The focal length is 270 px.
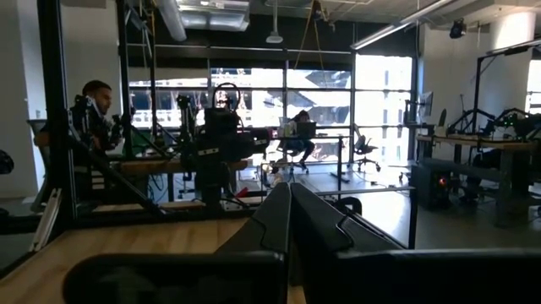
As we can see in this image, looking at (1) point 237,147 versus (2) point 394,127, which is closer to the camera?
(1) point 237,147

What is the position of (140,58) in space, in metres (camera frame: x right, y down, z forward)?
(-2.059, -1.461, 4.381)

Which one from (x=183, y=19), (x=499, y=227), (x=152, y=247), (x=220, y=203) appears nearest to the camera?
(x=152, y=247)

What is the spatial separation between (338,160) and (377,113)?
118.7 cm

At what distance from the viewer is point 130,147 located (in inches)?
72.85

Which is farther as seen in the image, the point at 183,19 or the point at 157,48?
the point at 157,48

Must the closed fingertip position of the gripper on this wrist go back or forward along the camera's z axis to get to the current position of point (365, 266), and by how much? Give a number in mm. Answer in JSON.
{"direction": "back", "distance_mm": 60}

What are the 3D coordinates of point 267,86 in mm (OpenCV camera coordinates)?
(-32, -1131, 4921)

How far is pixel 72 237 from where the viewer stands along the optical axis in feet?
2.101

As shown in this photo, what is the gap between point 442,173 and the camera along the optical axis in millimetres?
3334

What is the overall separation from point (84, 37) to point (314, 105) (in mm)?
3734

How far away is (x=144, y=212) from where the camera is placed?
2.464 feet

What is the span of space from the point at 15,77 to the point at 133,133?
2.415m

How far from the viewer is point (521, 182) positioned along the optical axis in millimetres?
2879

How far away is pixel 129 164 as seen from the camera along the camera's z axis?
65.70 inches

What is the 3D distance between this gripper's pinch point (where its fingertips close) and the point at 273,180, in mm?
4140

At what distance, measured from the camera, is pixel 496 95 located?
4.153m

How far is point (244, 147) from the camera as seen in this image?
2.134 feet

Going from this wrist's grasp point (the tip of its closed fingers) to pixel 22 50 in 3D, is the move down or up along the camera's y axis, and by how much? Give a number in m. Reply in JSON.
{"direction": "up", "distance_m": 1.189}

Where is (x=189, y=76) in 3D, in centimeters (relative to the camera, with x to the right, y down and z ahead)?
(-137.4, -126.9, 474.7)

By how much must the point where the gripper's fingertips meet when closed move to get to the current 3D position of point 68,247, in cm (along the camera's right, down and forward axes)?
(-44.3, 19.3, 47.8)

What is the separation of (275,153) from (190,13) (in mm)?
2520

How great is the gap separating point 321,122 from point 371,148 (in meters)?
1.043

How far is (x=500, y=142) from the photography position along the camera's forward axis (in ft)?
9.158

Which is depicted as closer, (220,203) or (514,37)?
(220,203)

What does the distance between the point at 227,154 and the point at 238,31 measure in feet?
15.200

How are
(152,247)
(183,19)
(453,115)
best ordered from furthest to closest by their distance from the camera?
(453,115), (183,19), (152,247)
